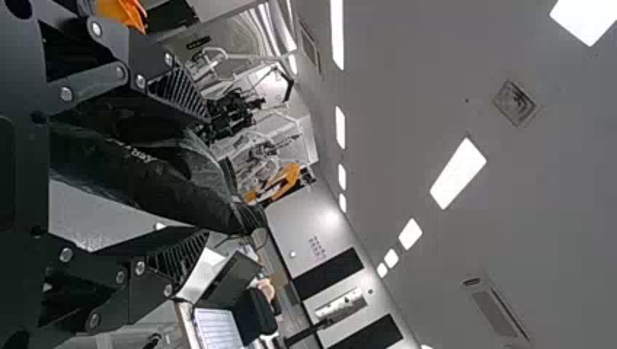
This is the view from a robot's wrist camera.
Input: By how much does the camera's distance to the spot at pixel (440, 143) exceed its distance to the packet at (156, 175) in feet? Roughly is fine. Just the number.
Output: 10
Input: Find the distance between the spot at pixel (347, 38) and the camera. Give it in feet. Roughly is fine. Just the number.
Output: 14
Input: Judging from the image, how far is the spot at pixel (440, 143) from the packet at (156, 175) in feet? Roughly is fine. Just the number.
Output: 11
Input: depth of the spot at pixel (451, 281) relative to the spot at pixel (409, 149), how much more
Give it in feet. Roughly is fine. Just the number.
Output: 2
